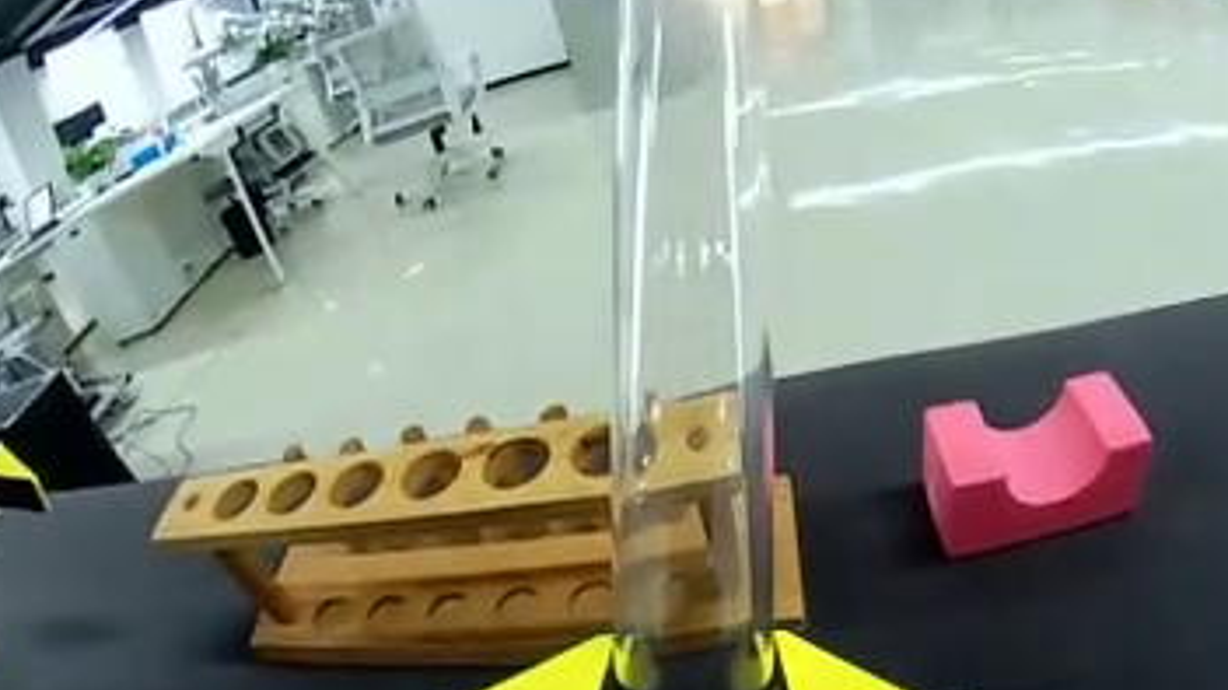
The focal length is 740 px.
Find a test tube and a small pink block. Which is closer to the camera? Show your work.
Test tube: at (694, 162), depth ≈ 9.6 cm
Small pink block: at (1065, 471), depth ≈ 24.6 cm
Compare the depths: 9.6 < 24.6
Closer to the camera: test tube
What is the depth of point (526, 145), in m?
3.487
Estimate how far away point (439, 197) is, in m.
3.168
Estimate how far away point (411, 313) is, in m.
2.309
